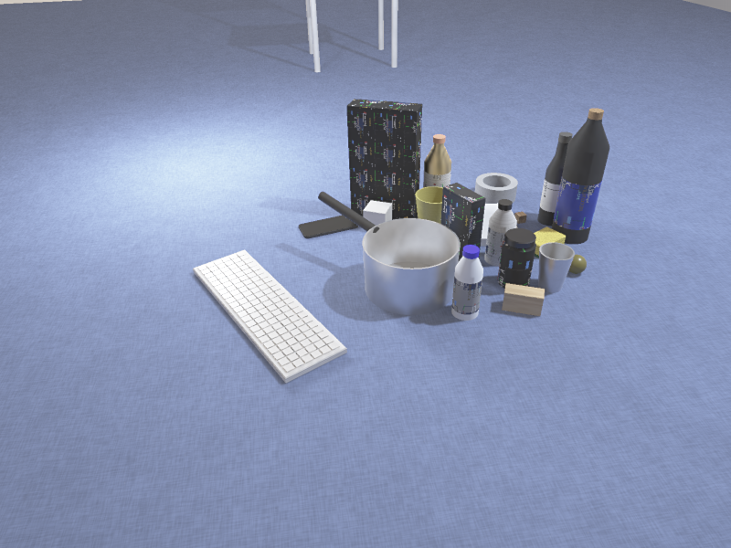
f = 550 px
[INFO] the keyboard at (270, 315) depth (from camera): 3.6 ft
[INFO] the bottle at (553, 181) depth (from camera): 4.4 ft
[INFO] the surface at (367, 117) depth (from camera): 4.3 ft
